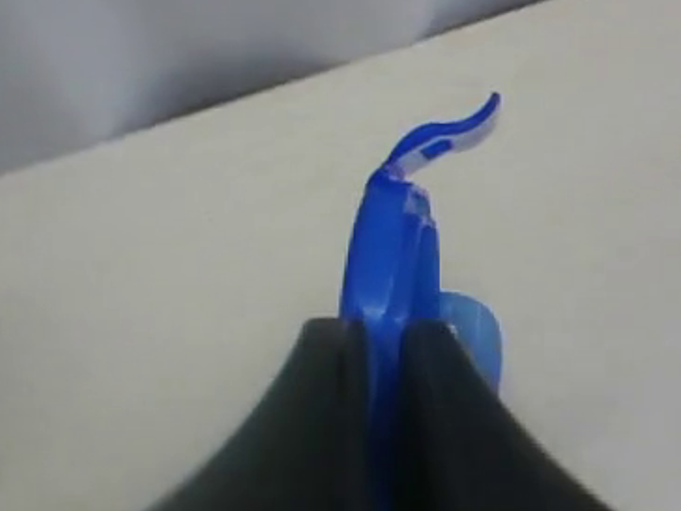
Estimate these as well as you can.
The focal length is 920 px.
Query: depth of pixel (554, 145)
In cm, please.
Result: Around 43.7 cm
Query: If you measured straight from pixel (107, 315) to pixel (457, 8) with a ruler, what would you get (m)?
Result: Around 0.246 m
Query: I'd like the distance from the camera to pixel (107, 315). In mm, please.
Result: Around 394 mm
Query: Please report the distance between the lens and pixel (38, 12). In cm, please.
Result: Around 39.2 cm
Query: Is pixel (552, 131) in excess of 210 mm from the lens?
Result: Yes
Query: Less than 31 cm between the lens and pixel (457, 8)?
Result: No
